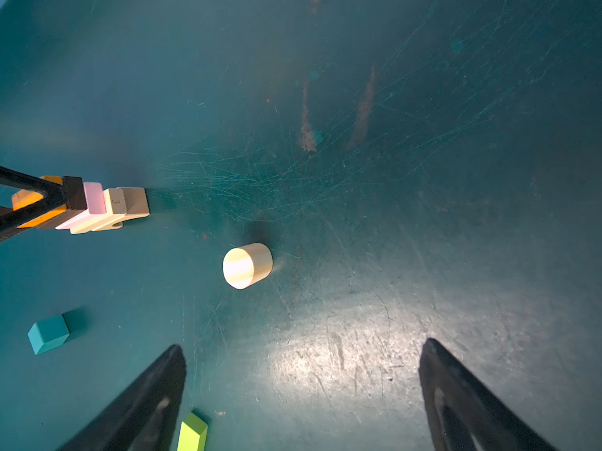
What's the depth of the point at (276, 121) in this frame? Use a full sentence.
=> Looking through the camera, the point at (276, 121) is about 21.9 centimetres away.
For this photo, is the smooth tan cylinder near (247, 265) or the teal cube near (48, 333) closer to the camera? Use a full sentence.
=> When the smooth tan cylinder near (247, 265) and the teal cube near (48, 333) are compared by distance to the camera, the closer is the smooth tan cylinder.
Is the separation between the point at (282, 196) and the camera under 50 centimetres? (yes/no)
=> yes
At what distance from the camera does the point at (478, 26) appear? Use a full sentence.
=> The picture puts the point at (478, 26) at a depth of 15.9 centimetres.
